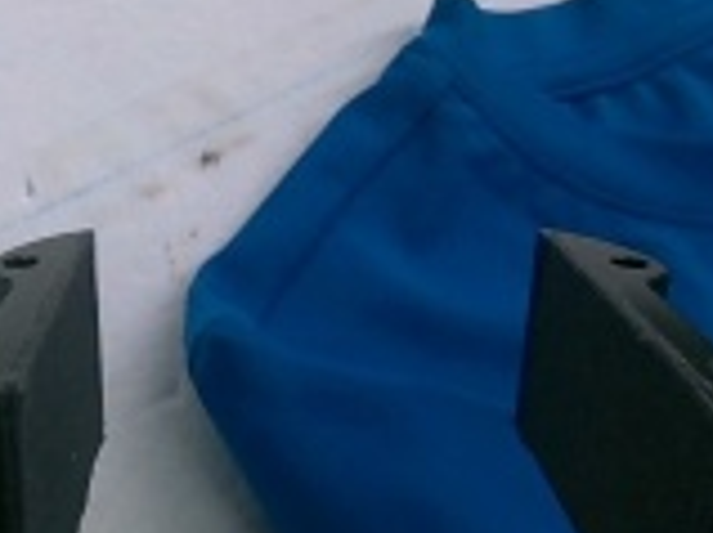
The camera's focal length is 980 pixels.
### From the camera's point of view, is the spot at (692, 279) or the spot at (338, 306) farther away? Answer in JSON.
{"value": "spot at (692, 279)"}

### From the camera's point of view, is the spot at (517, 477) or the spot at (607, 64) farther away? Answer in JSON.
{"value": "spot at (607, 64)"}

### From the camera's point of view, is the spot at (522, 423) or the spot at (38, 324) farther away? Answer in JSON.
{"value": "spot at (522, 423)"}

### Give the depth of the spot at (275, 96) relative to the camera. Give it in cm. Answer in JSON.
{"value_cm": 17.1}

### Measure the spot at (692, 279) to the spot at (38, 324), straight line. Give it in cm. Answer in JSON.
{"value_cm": 12.7}

